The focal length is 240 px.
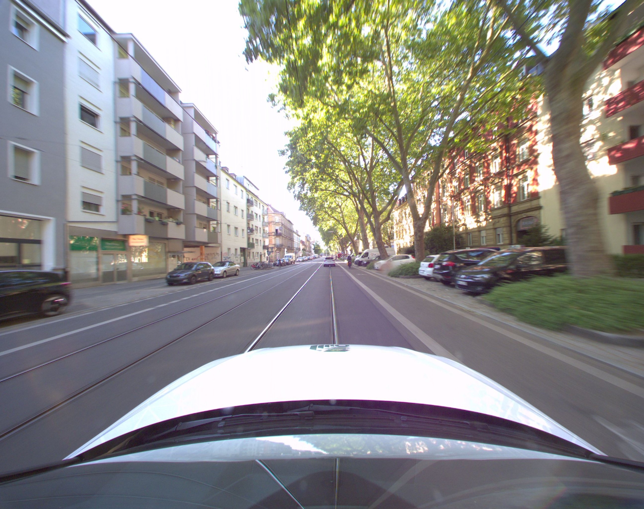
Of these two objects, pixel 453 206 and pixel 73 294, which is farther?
pixel 453 206

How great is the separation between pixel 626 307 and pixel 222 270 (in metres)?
21.6

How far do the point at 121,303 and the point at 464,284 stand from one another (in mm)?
13429

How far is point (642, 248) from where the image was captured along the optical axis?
13.0m

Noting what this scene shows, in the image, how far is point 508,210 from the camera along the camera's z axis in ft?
73.2

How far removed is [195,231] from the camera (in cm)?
2472

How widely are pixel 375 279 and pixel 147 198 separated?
17960 mm

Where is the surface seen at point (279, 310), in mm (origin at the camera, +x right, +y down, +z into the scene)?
(-1366, 1626, 6930)

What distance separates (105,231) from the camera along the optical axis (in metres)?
16.2

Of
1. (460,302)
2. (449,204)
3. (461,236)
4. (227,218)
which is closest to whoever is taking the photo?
(460,302)

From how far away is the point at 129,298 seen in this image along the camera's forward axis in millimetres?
10835

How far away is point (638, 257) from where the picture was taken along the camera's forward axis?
1084cm

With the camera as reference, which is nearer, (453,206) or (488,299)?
(488,299)

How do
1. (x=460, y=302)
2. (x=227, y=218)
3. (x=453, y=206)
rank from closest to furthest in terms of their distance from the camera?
(x=460, y=302), (x=453, y=206), (x=227, y=218)

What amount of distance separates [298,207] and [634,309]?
4459cm

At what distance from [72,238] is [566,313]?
2191cm

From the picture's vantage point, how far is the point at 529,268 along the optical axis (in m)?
8.01

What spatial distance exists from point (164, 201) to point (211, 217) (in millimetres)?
7969

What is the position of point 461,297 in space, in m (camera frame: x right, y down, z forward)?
(4.70, 1.54, 8.38)

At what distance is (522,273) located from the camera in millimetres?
7961

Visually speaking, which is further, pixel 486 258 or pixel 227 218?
pixel 227 218

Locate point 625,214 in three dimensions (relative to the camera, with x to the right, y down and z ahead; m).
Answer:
(17.11, -2.15, 13.80)

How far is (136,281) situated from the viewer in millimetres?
18790
